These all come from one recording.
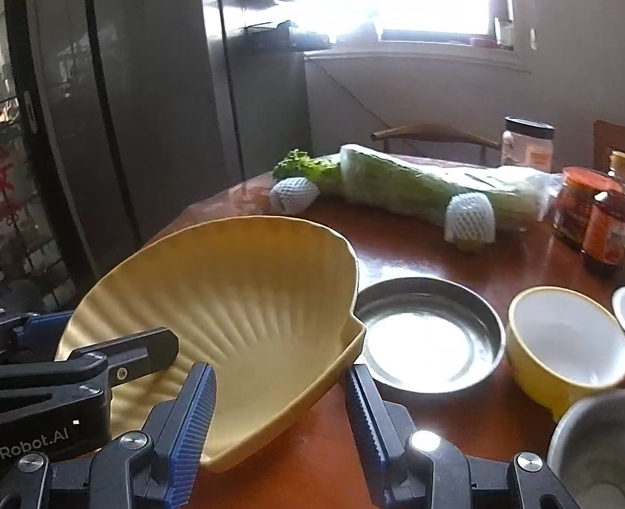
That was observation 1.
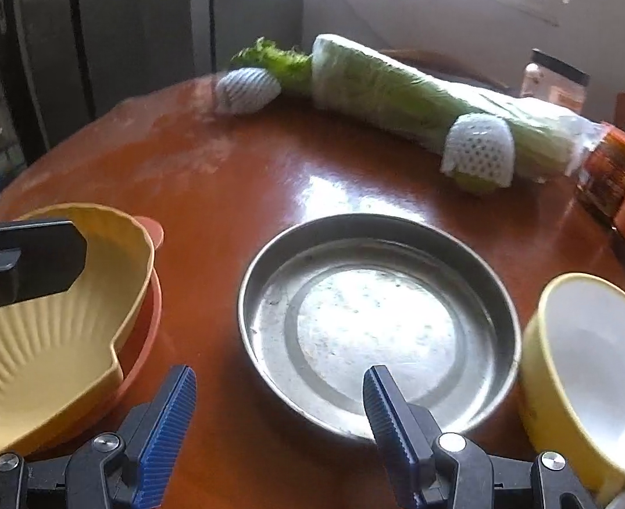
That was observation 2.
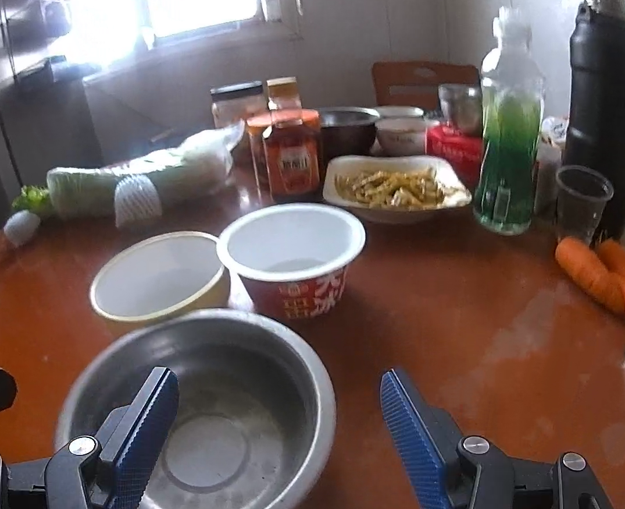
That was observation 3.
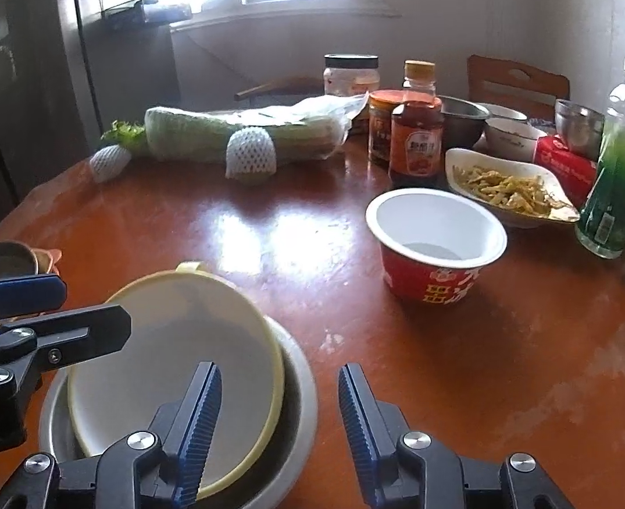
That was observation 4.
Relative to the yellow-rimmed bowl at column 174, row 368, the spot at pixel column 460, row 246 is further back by 0.122 m.
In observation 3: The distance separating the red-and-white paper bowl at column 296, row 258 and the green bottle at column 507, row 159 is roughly 0.229 m.
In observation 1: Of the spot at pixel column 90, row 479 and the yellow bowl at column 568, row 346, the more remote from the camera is the yellow bowl at column 568, row 346.
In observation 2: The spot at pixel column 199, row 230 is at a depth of 0.222 m.
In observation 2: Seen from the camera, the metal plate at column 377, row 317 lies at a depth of 0.182 m.
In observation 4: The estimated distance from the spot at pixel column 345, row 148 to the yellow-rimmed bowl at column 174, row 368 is 0.437 m.
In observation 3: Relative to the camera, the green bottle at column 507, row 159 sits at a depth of 0.308 m.
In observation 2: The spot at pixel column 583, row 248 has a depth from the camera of 0.256 m.
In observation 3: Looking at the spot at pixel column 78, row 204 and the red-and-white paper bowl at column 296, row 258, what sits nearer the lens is the red-and-white paper bowl at column 296, row 258.
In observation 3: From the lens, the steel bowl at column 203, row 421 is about 0.188 m away.
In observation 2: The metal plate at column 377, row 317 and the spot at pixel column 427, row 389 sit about 0.047 m from each other.
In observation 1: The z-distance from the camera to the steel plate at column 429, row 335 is 0.288 m.
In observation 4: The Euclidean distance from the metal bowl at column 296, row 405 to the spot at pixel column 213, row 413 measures 0.062 m.
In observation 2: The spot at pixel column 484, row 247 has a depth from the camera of 0.236 m.
